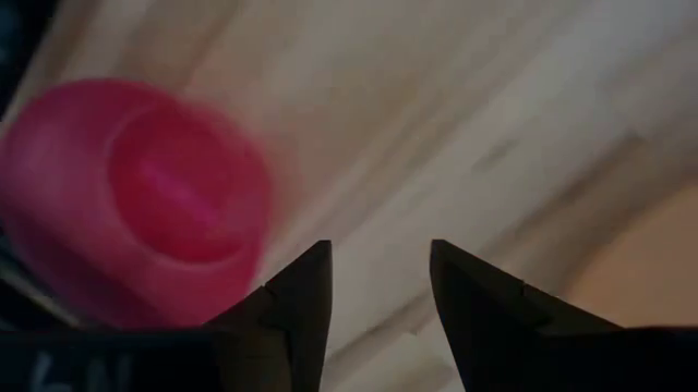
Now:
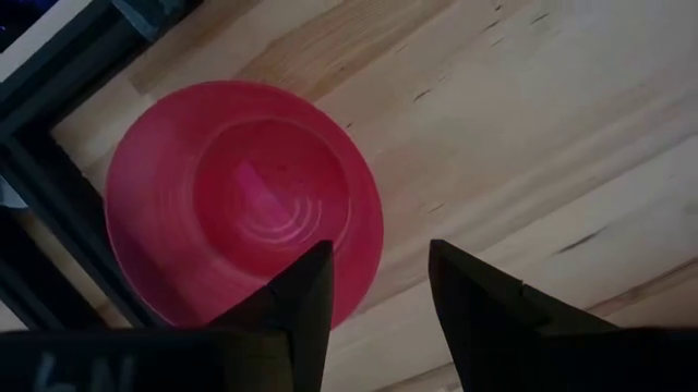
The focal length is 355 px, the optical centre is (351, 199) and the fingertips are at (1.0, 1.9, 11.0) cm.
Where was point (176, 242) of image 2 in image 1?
[109, 245]
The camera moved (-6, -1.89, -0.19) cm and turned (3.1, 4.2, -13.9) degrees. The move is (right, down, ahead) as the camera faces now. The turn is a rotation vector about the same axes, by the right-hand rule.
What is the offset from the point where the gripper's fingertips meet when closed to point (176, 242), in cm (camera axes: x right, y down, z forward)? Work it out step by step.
Same point in image 1: (109, 245)
Lens distortion: small
Corrected for the turn = (109, 245) rotated by (-3.1, -4.2, 13.9) degrees = (61, 201)
Disparity in x = 61 - 176 = -115 px
Pixels from centre = 61 - 351 = -290 px
Depth = (focal length × move right - pixels from centre × move ahead) / disparity = (355 × (-6) - (-290) × (-0.19)) / (-115) = (-2130 - 55.1) / (-115) = -2185.1 / (-115) = 19.0 cm
Right of the camera = (x - centre x) × depth / focal length = (176 - 351) × 19.0 / 355 = -9.4 cm
Down from the camera = (y - centre y) × depth / focal length = (242 - 199) × 19.0 / 355 = 2.3 cm
From the fingertips = (right, down, depth) - fingertips = (-9.4, 2.3, 19.0) - (1.0, 1.9, 11.0) = (-10.4, 0.4, 8.0) cm
Between the fingers? no
